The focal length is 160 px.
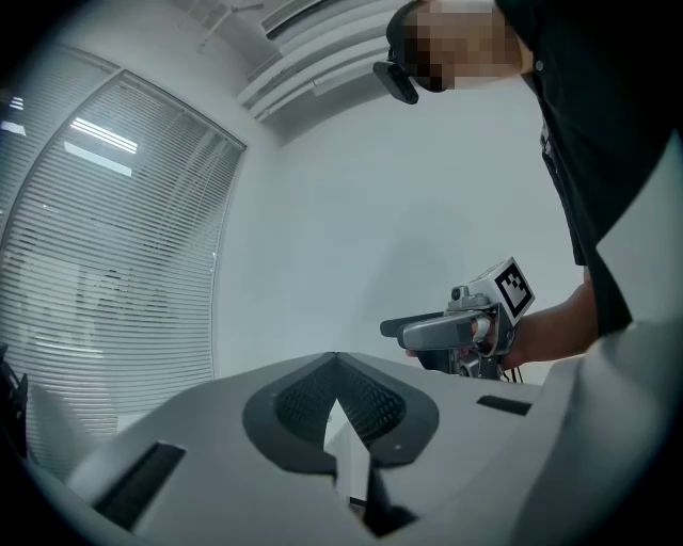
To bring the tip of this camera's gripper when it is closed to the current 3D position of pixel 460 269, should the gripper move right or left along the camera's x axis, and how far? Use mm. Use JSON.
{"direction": "right", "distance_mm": 458}

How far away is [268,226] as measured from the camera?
1.073m

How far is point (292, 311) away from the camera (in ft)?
2.826

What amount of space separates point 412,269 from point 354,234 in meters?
0.317

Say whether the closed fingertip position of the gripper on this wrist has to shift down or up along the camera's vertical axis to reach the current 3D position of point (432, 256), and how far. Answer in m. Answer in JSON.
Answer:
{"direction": "up", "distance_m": 0.121}

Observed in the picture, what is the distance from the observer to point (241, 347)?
81.8cm

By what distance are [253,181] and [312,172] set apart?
466 mm

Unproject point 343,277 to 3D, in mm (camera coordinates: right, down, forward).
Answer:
(11, 22, 758)

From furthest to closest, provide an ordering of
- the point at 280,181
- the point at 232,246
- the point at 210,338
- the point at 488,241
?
the point at 280,181 → the point at 232,246 → the point at 210,338 → the point at 488,241

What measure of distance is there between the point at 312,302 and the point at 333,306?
12.6 cm

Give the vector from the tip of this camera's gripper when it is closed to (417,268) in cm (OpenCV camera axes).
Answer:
(30.6, -7.4, 50.9)

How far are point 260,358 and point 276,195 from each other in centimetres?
115.7

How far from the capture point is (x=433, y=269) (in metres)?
0.591

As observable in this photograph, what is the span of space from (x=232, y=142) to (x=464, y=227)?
155.0 centimetres

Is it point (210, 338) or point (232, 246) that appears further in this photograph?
point (232, 246)

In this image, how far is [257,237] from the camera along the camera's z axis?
1038 millimetres

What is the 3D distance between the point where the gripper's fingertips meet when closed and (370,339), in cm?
60.8

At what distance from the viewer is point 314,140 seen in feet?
3.401

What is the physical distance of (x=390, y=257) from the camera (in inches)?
26.62

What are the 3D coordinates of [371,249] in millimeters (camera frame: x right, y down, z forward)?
(141, -110, 717)

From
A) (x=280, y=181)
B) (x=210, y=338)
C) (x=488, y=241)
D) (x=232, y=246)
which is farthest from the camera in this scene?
(x=280, y=181)

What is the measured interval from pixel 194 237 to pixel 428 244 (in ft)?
3.742

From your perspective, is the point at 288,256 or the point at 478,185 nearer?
the point at 478,185

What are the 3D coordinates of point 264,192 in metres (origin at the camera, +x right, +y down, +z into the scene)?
(-0.599, -0.634, 1.113)

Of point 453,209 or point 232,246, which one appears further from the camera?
point 232,246

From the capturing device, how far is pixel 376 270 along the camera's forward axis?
2.278ft

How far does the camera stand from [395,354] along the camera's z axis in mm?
604
